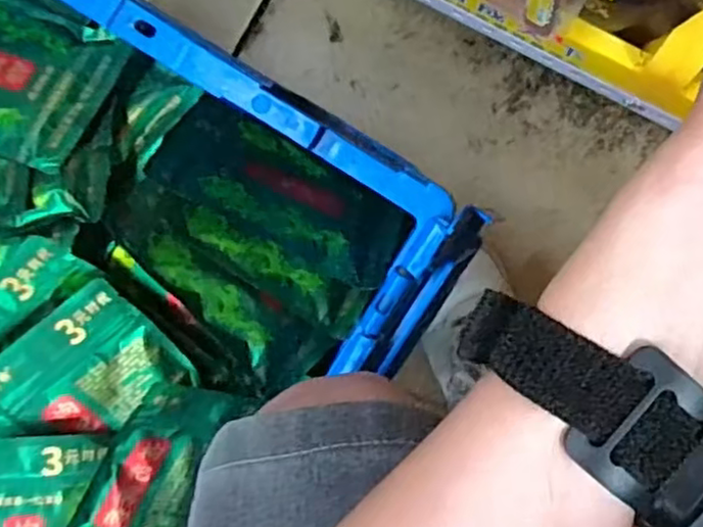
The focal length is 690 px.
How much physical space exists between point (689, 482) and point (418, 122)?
598mm

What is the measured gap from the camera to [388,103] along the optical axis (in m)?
0.748

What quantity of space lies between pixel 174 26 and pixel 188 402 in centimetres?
21.7

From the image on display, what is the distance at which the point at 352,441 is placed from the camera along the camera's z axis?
0.253m

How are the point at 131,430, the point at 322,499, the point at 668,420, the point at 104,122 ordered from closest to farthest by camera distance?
the point at 668,420 → the point at 322,499 → the point at 131,430 → the point at 104,122

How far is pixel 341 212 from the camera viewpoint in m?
0.482

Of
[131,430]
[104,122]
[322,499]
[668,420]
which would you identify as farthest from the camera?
[104,122]

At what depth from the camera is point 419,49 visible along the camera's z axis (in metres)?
0.736

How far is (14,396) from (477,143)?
48.1 cm

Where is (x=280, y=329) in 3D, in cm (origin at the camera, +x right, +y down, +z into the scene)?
(-4.2, 4.2, 46.6)

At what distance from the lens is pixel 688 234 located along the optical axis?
0.165 metres

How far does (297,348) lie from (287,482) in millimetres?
225

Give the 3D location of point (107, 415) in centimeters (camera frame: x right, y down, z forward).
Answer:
(-14.2, 9.1, 46.2)

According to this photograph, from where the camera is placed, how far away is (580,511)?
17.3cm

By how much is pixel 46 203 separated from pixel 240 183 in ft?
0.368

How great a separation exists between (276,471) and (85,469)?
9.48 inches

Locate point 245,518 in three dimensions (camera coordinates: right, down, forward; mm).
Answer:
(-34, 87, 253)

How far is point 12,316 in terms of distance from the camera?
44.8 cm

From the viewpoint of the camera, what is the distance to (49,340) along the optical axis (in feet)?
1.464

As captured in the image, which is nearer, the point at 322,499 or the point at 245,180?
the point at 322,499

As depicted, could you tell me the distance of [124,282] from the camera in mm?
458

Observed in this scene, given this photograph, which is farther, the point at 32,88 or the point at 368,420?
the point at 32,88

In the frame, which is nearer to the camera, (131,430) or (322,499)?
(322,499)
